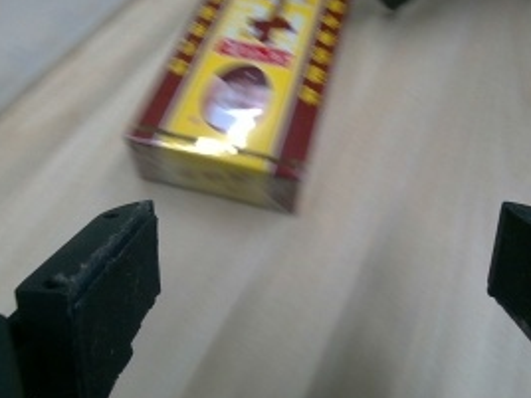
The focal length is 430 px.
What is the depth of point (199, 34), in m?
0.16
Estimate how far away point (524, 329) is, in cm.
8.6
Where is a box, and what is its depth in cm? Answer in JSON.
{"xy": [220, 133], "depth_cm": 13.9}
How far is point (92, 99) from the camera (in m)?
0.17
